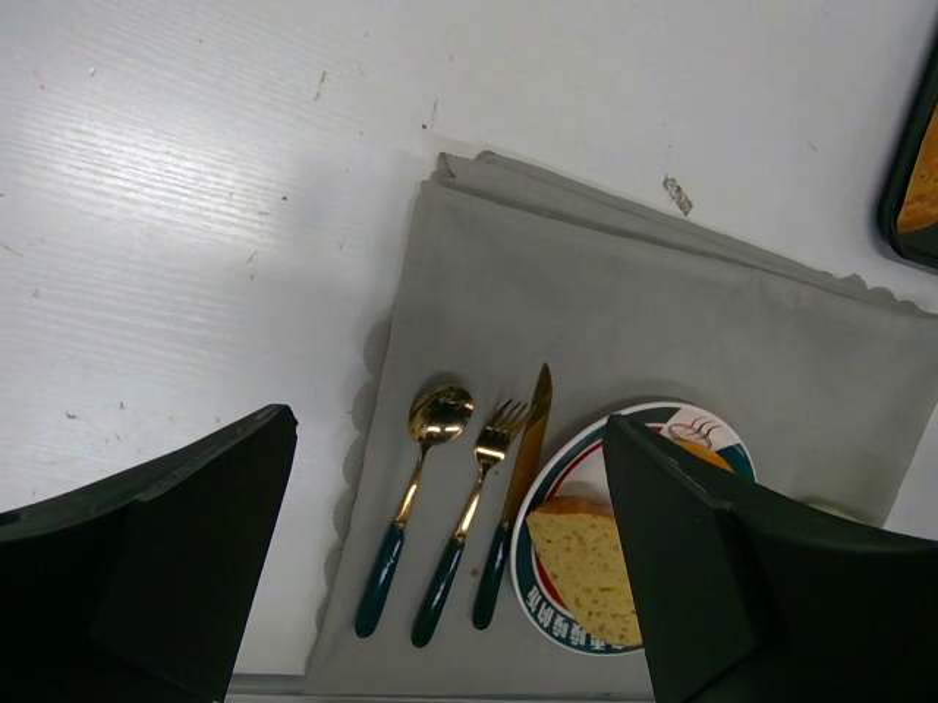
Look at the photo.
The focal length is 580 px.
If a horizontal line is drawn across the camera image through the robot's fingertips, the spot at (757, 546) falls below it.
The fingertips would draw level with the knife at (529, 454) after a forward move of 11.7 cm.
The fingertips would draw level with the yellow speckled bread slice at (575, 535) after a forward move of 6.2 cm.
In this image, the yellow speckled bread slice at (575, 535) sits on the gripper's right.
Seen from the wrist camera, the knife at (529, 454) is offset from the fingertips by 4.7 cm right.
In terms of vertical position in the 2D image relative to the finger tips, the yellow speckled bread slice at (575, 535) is further down.
